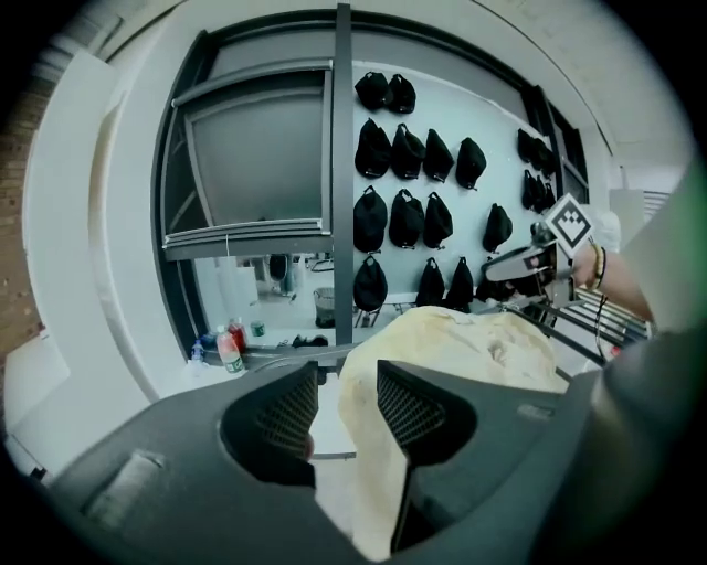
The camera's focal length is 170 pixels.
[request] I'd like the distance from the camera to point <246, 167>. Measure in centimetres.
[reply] 70.8 cm.
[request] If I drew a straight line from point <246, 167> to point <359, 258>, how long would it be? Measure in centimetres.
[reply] 77.7 cm.
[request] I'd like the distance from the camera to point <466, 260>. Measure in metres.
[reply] 0.795 m.
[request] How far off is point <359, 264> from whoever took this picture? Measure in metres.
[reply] 0.735 m.
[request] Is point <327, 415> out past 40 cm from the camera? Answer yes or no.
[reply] Yes.
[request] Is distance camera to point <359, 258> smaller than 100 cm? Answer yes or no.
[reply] Yes.
